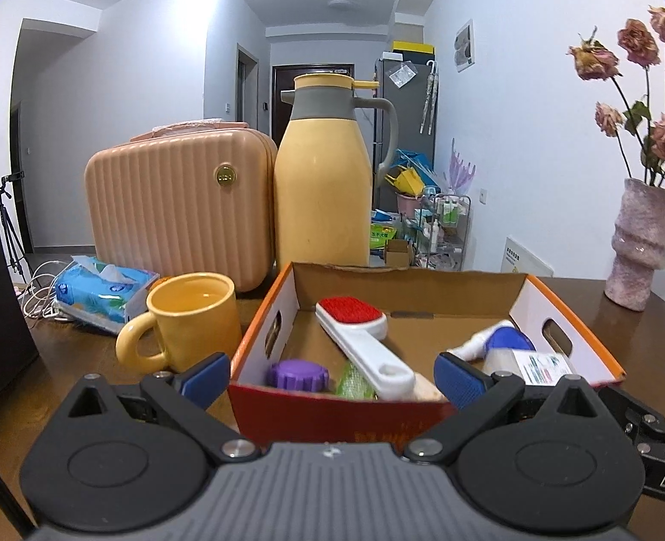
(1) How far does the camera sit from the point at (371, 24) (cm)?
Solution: ~341.0 cm
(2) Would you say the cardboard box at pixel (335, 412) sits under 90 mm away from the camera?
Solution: no
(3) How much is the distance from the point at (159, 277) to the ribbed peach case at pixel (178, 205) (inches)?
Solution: ~4.2 in
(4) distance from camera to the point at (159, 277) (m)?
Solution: ~0.413 m
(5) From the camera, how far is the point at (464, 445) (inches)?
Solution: ~2.4 in
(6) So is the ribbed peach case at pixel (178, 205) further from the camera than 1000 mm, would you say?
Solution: no
